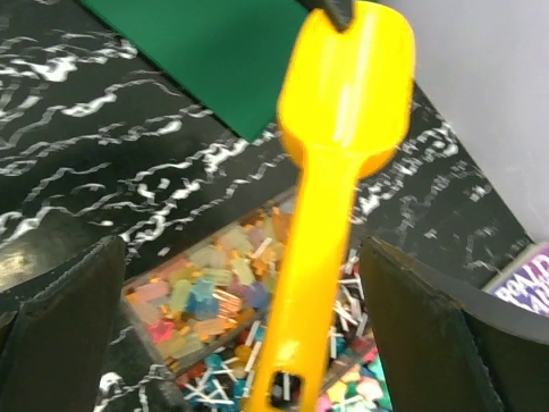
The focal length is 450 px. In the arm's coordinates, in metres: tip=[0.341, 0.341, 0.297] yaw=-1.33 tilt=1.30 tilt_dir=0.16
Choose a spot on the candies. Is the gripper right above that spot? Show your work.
Candies: pixel (207, 294)
Spot straight below the gripper: (156, 333)
Offset right in the image ~ 0.041 m
Offset up in the image ~ 0.034 m
Image right, in the arm's axes = (cos(yaw), sin(yaw)) = (cos(-1.33), sin(-1.33)) = (0.238, -0.971)
Image up, in the arm's axes = (-sin(yaw), cos(yaw)) = (0.971, 0.238)
Move = offset right * image right + offset up * image up = 0.041 * (0.238, -0.971) + 0.034 * (0.971, 0.238) = (0.043, -0.032) m
Goal = tip + move = (0.341, 0.341) + (0.043, -0.032) = (0.384, 0.309) m
Length of the move = sqrt(0.043**2 + (-0.032)**2) = 0.054 m
Lined up (within 0.02 m)? 0.054 >= 0.02, so no
